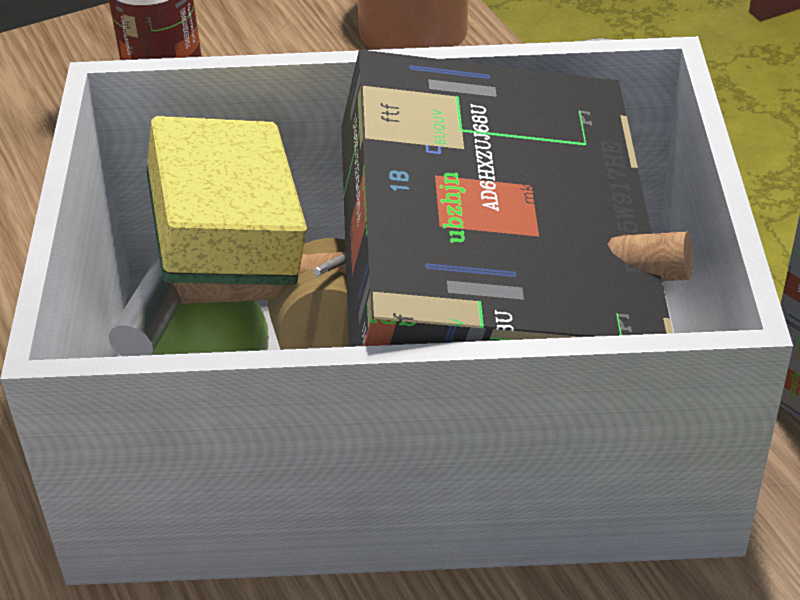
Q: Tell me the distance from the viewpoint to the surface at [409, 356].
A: 28.0 inches
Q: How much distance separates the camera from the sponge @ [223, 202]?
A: 31.6 inches
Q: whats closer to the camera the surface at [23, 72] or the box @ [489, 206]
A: the box @ [489, 206]
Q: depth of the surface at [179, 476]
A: 30.1 inches
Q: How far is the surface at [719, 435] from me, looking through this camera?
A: 29.7 inches
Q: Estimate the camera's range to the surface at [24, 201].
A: 42.0 inches
